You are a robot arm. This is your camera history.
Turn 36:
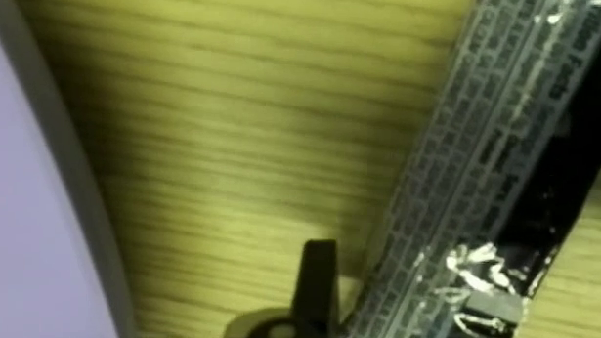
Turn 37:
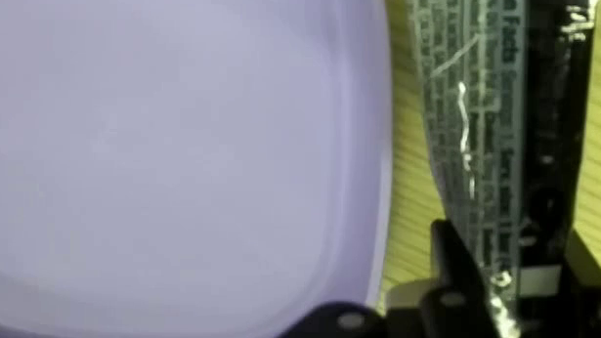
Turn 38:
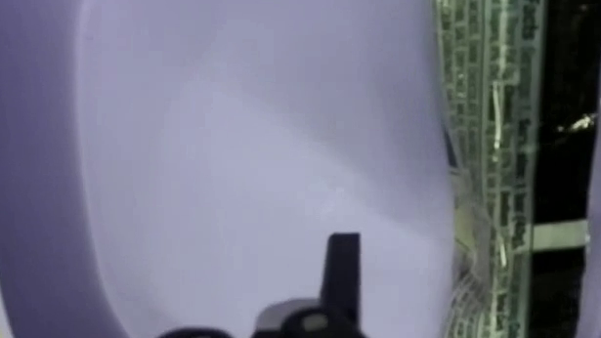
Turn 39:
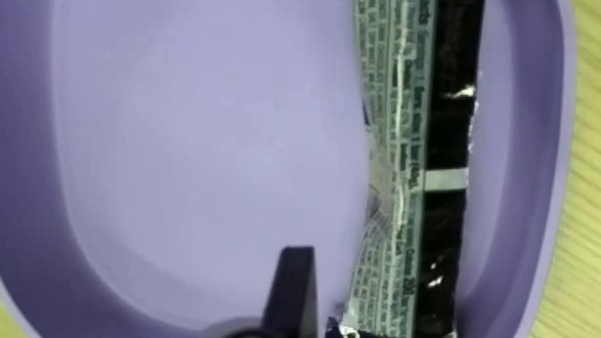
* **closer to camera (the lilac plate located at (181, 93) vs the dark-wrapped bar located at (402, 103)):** dark-wrapped bar
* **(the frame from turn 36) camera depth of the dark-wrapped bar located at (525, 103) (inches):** 5.1
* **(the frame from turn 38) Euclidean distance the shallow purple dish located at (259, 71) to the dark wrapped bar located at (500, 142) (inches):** 3.0
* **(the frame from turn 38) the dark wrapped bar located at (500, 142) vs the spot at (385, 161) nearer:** dark wrapped bar located at (500, 142)
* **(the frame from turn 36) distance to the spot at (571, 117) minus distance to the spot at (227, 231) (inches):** -1.9
